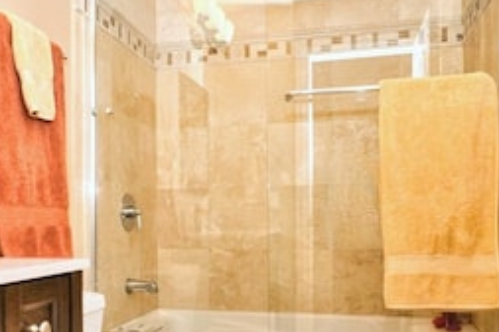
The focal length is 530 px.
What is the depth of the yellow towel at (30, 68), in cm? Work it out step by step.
Edge pixels: (25, 19), (45, 121)
Actual size ≈ 27.7 cm
Size in the image = √((45 - 25)² + (121 - 19)²) = 104 px
Distance from the camera = focal length × actual size / size in the image = 530 × 27.7 / 104 = 141.2 cm
